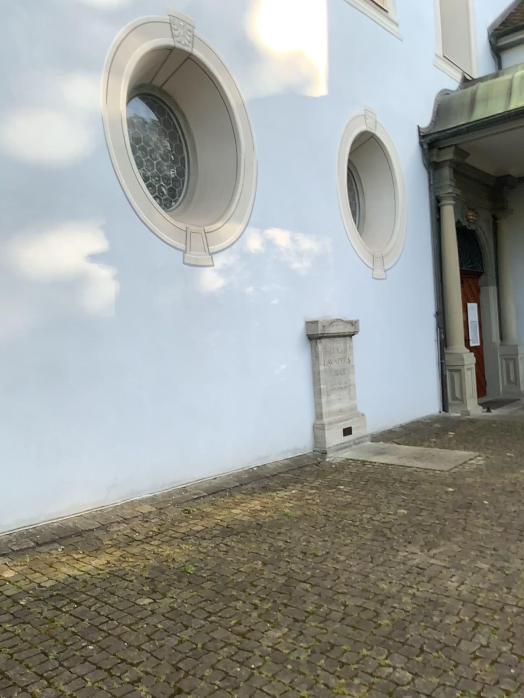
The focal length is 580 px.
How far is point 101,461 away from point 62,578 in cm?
147

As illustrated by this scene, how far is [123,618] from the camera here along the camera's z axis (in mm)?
2805

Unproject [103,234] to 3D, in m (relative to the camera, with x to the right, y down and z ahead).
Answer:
(-1.32, -0.90, 4.86)

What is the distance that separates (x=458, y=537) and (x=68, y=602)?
7.79ft

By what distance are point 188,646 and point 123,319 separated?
3.03 m

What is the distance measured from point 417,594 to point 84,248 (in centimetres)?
350

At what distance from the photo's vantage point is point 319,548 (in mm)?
3646

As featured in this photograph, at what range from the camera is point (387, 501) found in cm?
459

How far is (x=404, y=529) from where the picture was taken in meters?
3.93

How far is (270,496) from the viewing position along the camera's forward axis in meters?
4.92

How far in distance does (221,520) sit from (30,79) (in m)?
3.61

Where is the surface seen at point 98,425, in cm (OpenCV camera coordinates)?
(-133, 69, 474)

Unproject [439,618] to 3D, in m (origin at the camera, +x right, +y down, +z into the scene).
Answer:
(0.82, 1.28, 2.67)

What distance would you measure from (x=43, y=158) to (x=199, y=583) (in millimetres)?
3293

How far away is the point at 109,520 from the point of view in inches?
171

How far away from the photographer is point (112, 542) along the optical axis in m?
3.87

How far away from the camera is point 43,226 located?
4434 millimetres

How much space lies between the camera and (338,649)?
8.03 ft
